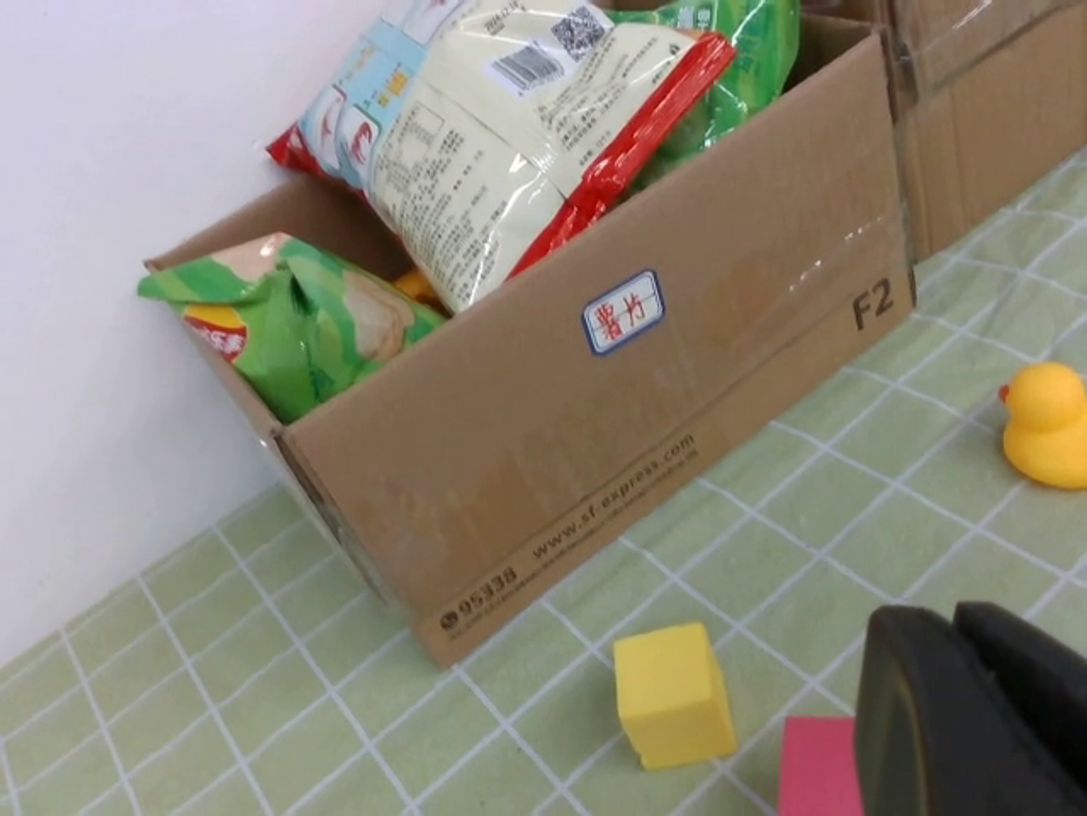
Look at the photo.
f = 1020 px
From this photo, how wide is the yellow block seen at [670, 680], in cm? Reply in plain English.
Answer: The breadth of the yellow block seen at [670, 680] is about 4.0 centimetres.
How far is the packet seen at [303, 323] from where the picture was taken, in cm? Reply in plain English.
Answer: Relative to the camera, the packet seen at [303, 323] sits at a depth of 40.5 centimetres.
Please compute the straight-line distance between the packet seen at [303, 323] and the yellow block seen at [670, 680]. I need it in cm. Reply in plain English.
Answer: The packet seen at [303, 323] and the yellow block seen at [670, 680] sit about 19.6 centimetres from each other.
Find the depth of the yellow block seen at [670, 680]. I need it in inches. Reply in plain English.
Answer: The camera is separated from the yellow block seen at [670, 680] by 14.6 inches.
